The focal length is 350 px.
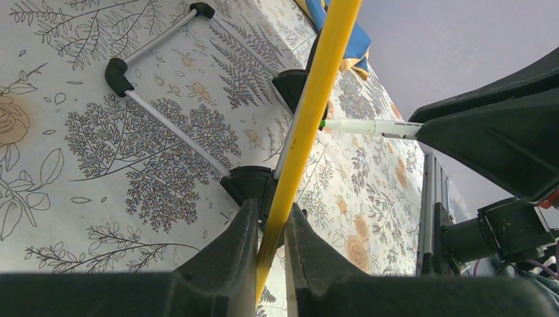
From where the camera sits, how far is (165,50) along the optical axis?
0.901 ft

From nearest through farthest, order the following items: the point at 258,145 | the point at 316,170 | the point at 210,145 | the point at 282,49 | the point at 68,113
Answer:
the point at 68,113
the point at 210,145
the point at 258,145
the point at 316,170
the point at 282,49

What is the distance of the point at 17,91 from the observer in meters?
0.175

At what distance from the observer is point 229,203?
0.255m

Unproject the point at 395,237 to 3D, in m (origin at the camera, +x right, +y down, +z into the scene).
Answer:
(0.153, 0.104, 0.460)

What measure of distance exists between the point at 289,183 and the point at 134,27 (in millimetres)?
213

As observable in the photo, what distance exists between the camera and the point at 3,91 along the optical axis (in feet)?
0.557

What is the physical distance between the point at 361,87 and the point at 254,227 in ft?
1.869

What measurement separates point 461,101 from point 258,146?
0.166 meters

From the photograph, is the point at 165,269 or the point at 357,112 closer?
the point at 165,269

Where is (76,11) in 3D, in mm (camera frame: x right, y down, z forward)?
(-131, -95, 225)

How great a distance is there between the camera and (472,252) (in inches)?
21.03

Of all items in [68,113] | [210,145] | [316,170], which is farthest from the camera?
[316,170]

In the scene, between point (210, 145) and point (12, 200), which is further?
point (210, 145)

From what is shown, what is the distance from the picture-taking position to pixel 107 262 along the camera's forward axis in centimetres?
17.1

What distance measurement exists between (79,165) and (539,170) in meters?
0.255

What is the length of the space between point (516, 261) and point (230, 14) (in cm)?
50.3

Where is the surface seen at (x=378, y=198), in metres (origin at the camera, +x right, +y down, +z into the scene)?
(0.133, 0.055, 0.473)

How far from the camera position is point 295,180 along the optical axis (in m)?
0.109

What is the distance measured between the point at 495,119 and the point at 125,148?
0.213 m

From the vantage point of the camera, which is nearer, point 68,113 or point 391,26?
point 68,113

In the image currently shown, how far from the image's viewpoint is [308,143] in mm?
101

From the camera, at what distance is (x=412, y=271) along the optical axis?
1.493 ft
